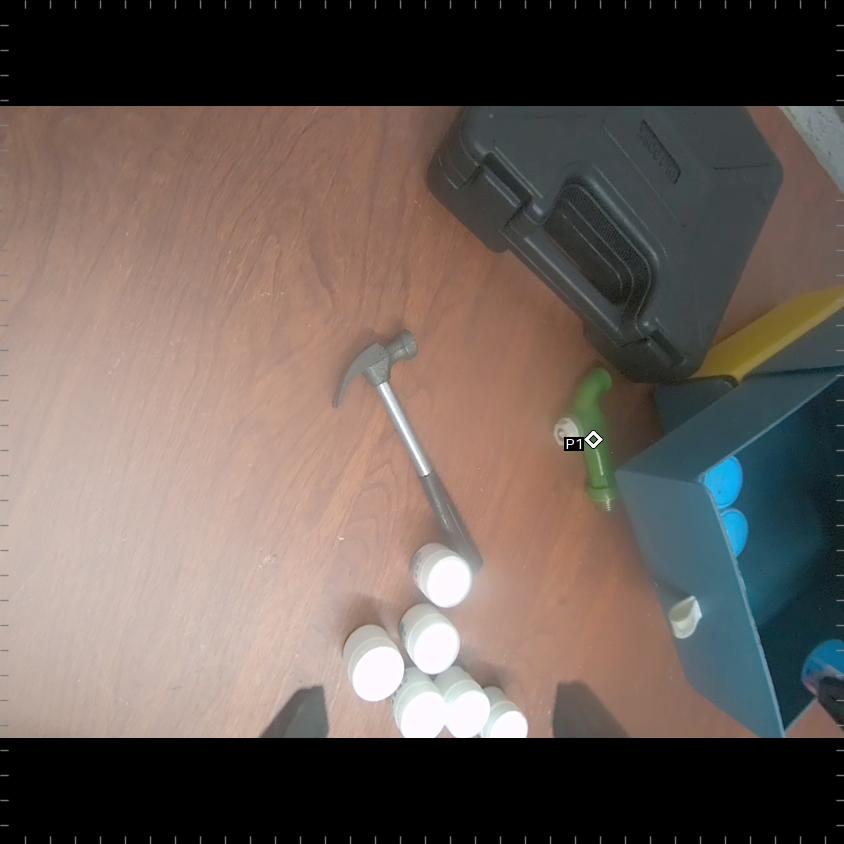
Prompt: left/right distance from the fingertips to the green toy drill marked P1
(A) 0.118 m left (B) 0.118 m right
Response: B

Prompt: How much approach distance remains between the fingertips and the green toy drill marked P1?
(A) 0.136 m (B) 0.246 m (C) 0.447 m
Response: B

